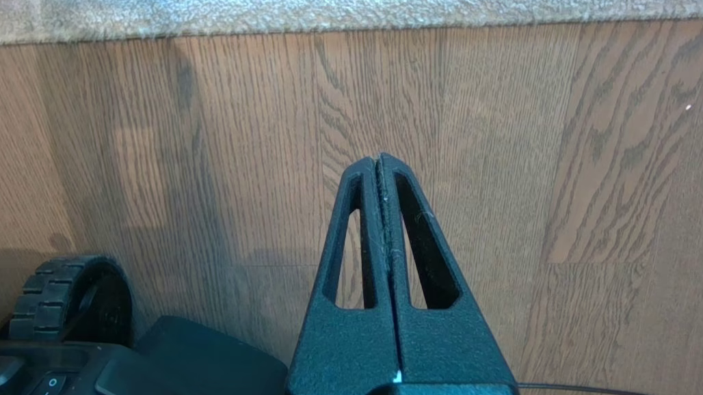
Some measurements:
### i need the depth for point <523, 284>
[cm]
53.3 centimeters or so.

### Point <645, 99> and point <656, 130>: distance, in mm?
It's about 38 millimeters.

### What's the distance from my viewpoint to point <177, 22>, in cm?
I'd estimate 41.3 centimeters.

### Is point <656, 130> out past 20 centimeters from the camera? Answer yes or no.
Yes

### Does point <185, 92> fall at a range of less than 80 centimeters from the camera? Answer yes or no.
Yes

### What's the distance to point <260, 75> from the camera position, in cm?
I'd estimate 44.1 centimeters.

